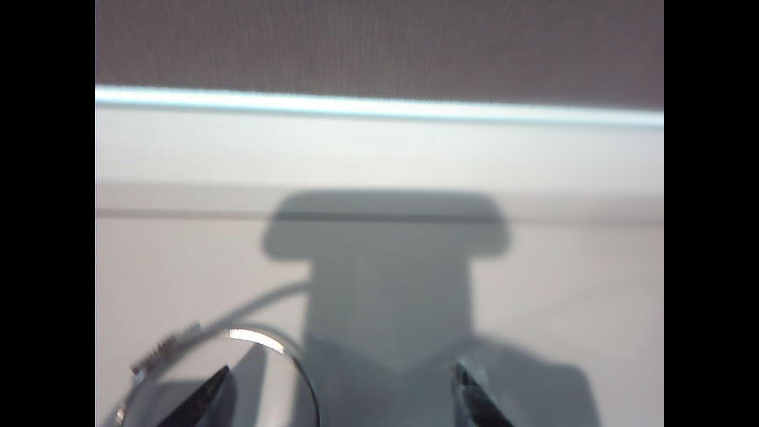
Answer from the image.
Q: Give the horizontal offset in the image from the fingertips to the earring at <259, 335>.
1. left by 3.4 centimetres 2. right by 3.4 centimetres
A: 1
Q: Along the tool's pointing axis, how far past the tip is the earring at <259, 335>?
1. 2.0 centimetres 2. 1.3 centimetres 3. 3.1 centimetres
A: 3
